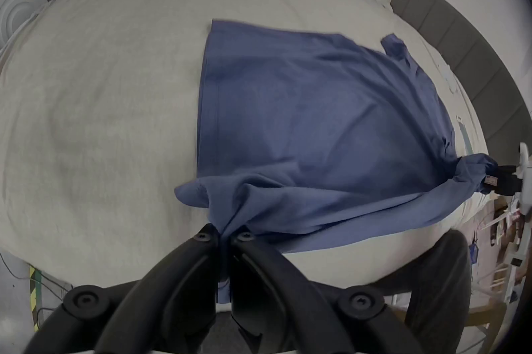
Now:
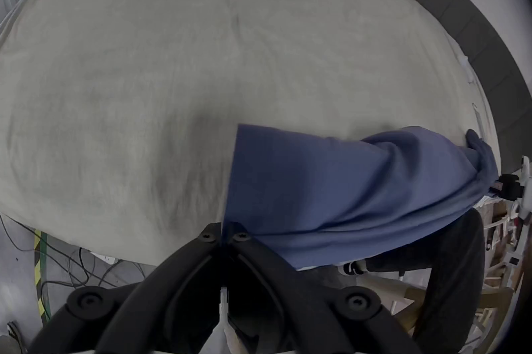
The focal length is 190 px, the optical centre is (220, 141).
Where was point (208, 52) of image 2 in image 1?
[151, 126]
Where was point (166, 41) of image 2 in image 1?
[119, 116]
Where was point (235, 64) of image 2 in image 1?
[173, 138]
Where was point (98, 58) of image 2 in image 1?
[68, 128]
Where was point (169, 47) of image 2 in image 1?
[121, 122]
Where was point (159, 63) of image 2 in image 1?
[112, 139]
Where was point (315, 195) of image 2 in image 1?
hidden
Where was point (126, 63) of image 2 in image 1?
[88, 136]
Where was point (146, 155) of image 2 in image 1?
[103, 219]
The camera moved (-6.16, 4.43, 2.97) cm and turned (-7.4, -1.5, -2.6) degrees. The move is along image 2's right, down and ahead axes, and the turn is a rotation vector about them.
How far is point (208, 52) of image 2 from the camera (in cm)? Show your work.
Match in image 1: (151, 126)
Lens distortion: too large to triangulate
Depth ≈ 18.2 cm
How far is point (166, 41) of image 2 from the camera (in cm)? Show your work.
Match in image 1: (119, 116)
Lens distortion: too large to triangulate
Depth ≈ 18.6 cm
